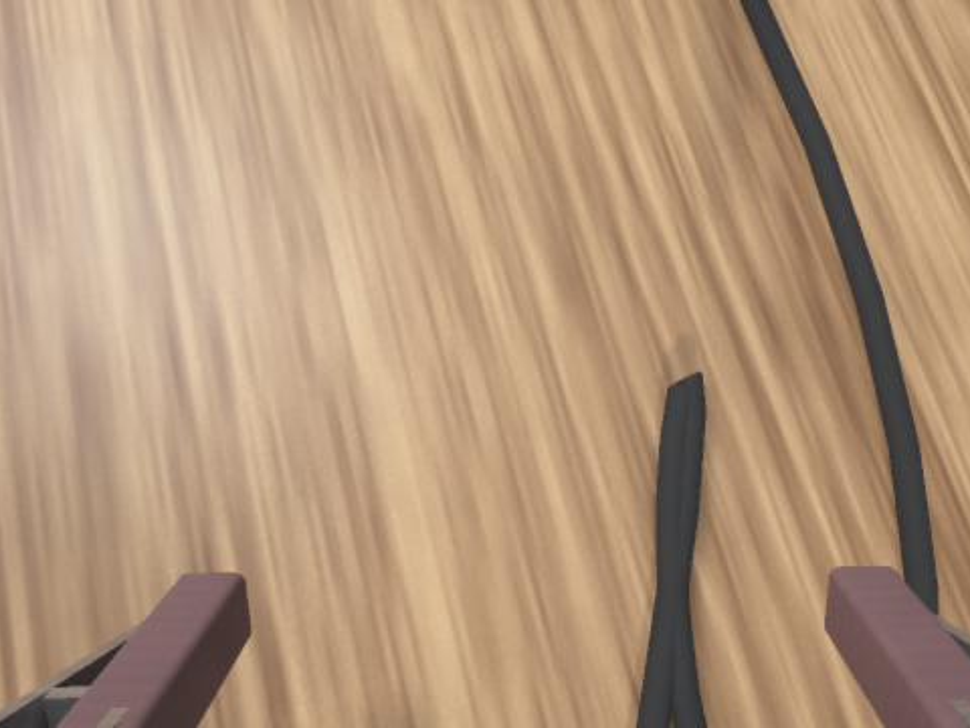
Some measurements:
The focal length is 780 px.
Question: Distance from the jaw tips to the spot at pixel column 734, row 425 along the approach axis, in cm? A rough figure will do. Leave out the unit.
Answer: 6

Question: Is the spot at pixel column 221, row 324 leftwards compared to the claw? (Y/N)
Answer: Y

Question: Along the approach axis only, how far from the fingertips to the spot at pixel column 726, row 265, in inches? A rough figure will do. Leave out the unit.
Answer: 3

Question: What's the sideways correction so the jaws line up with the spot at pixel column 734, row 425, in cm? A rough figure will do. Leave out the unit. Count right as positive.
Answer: 4

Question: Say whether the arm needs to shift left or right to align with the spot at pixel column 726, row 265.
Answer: right

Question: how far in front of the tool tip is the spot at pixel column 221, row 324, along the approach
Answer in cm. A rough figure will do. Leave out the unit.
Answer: 6

